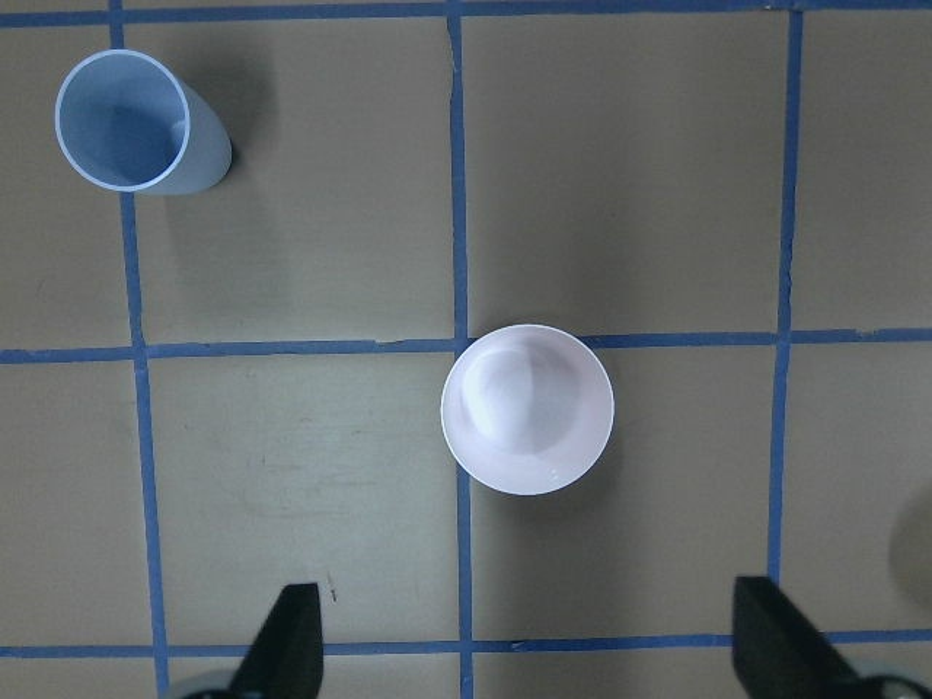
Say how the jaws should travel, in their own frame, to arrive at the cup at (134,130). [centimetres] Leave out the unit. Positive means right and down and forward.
(-24.2, -17.3, 31.7)
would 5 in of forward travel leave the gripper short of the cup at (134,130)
yep
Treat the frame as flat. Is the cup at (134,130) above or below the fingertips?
above
